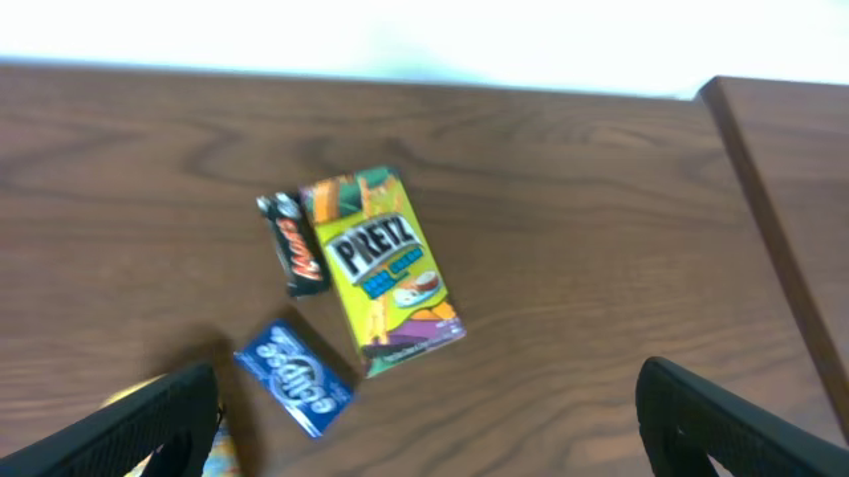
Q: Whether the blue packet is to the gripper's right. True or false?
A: false
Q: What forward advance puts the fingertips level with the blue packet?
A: ~14.6 centimeters
